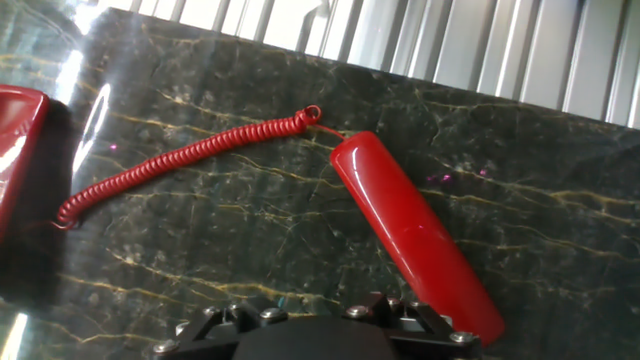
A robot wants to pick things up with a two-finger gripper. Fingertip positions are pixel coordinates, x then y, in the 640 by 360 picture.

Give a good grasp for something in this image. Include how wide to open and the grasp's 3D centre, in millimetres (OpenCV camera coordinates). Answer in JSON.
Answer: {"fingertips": [[192, 133], [203, 172]], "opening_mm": 36, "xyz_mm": [-111, -20, 402]}

